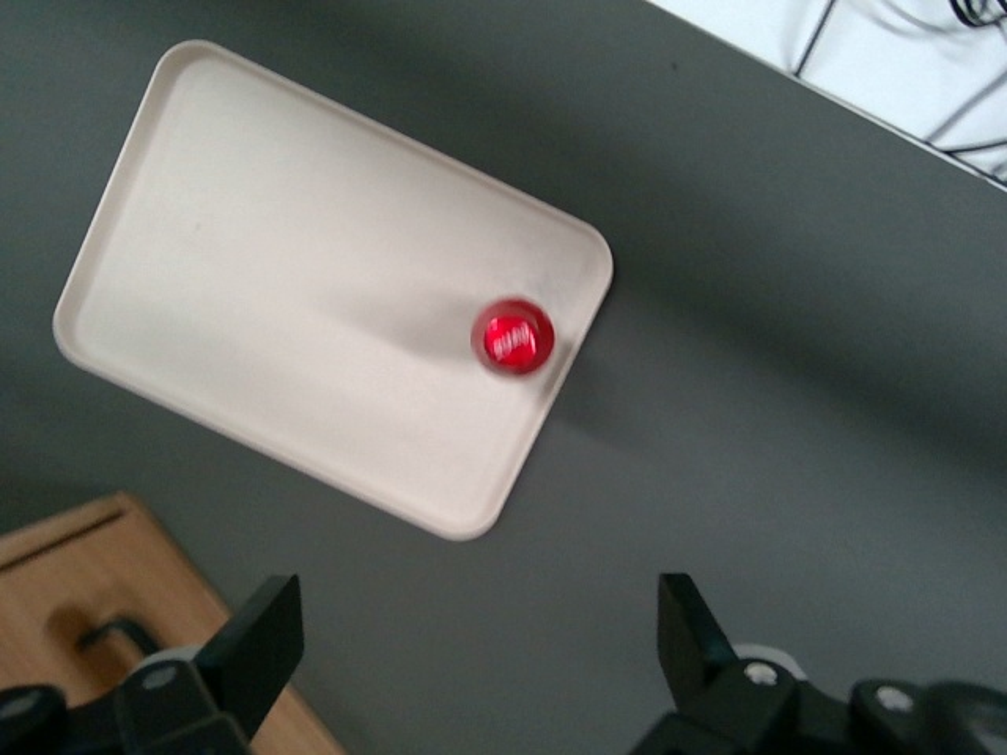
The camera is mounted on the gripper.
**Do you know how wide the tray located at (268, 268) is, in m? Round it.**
Looks like 0.27 m.

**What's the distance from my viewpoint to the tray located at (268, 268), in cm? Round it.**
47 cm.

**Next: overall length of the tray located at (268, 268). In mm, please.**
I'd guess 385 mm.

